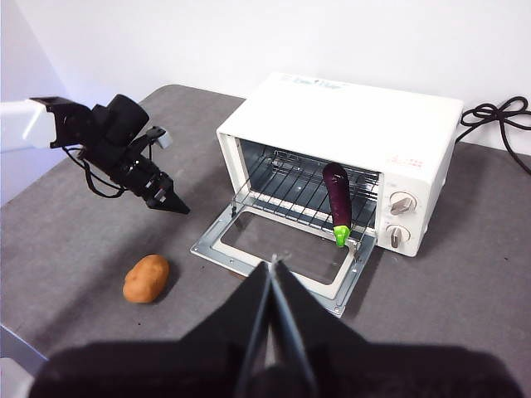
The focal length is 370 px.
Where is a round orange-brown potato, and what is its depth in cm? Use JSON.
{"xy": [146, 278], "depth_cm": 63.3}
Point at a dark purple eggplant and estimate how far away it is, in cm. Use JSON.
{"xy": [334, 174], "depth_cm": 63.4}
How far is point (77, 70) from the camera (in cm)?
141.8
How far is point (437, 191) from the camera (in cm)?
63.9
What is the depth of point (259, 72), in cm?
100.6
